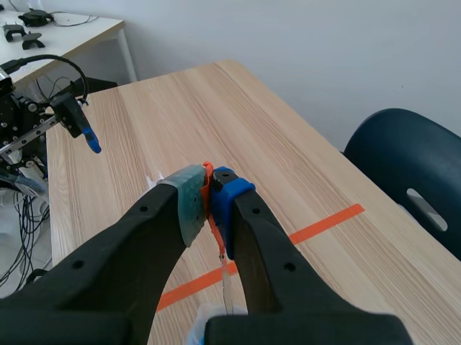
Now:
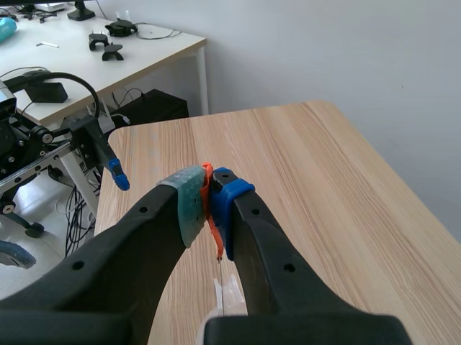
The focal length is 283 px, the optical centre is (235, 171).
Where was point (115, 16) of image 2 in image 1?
[27, 6]
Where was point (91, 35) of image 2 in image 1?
[5, 26]
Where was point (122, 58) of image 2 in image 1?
[43, 45]
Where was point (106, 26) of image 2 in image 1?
[20, 17]
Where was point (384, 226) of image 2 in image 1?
[275, 138]
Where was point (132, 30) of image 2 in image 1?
[48, 19]
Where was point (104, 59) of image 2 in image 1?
[24, 48]
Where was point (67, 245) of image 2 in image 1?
[22, 236]
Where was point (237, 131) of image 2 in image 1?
[160, 91]
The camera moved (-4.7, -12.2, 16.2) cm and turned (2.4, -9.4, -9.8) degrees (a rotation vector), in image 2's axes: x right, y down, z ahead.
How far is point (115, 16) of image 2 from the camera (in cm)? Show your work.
Same point in image 1: (27, 6)
Lens distortion: small
Without the rotation = (27, 6) rotated by (-2.4, 9.4, 9.8) degrees = (120, 10)
Disparity in y = 10 - 16 = -6 px, too small to triangulate
Estimated depth ≈ 137.0 cm
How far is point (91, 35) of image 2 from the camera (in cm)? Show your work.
Same point in image 1: (5, 26)
Lens distortion: small
Without the rotation = (5, 26) rotated by (-2.4, 9.4, 9.8) degrees = (100, 25)
Disparity in y = 25 - 35 = -10 px
Pixels from centre = 25 - 171 = -146 px
Depth = (focal length · move down - pixels from centre · move ahead) / disparity = (283 · (-12.2) - (-146) · 16.2) / (-10) = (-3452.6 - (-2365.2)) / (-10) = -1087.4 / (-10) = 108.7 cm
